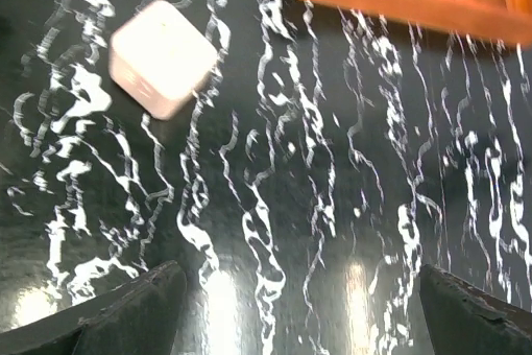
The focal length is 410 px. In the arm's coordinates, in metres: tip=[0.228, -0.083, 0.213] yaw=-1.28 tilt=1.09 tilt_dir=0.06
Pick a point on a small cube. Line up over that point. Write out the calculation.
Small cube: pixel (163, 58)
Where the gripper would land: (204, 275)
Error right in the image ≈ -0.049 m
Error up in the image ≈ 0.148 m
Image right, in the arm's axes = (cos(yaw), sin(yaw)) = (cos(-1.28), sin(-1.28)) = (0.287, -0.958)
Image up, in the arm's axes = (-sin(yaw), cos(yaw)) = (0.958, 0.287)
Move = error right × image right + error up × image up = -0.049 × (0.287, -0.958) + 0.148 × (0.958, 0.287) = (0.128, 0.089) m
New position = tip + move = (0.228, -0.083) + (0.128, 0.089) = (0.356, 0.006) m
Distance to move = √(0.128² + 0.089²) = 0.156 m
Lined up already (within 0.02 m)? 0.156 ≥ 0.02, so no
